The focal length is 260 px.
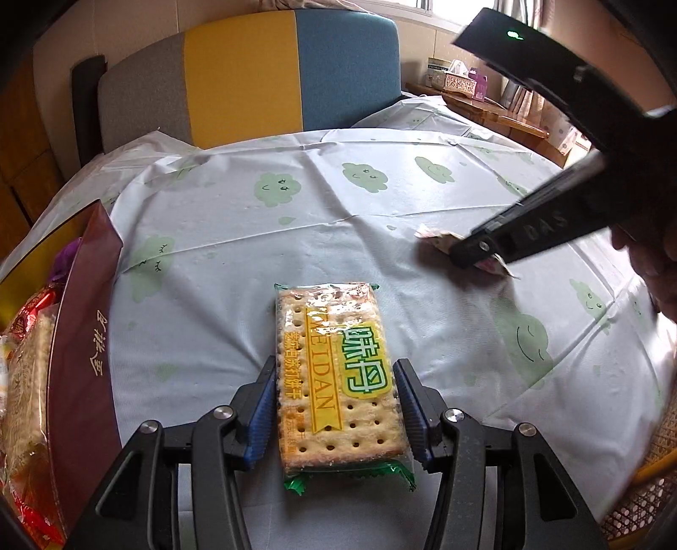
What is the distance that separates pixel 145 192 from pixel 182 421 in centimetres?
27.3

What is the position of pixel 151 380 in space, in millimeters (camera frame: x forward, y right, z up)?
(109, -100, -46)

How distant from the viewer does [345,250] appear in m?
0.177

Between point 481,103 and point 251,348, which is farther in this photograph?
point 481,103

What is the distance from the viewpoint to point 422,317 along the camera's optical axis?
14.5 cm

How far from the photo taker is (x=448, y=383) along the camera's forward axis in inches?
4.69

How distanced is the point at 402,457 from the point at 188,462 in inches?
2.99

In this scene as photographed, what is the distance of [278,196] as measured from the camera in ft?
0.716

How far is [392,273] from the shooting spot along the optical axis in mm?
166

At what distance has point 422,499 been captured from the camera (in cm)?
8.3

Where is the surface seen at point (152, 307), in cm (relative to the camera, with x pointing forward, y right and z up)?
(13.8, -11.9, -0.8)

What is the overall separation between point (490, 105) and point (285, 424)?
140.7 cm

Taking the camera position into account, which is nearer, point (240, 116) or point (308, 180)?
point (308, 180)

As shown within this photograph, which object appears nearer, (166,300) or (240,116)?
(166,300)

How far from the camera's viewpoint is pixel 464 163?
0.304 metres

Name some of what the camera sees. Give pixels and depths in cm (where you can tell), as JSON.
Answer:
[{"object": "maroon snack box", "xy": [81, 339]}, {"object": "yellow-labelled cracker packet", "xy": [334, 372], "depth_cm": 10.2}]

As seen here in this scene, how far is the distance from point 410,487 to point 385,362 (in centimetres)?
5.7

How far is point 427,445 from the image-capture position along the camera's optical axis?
65 mm
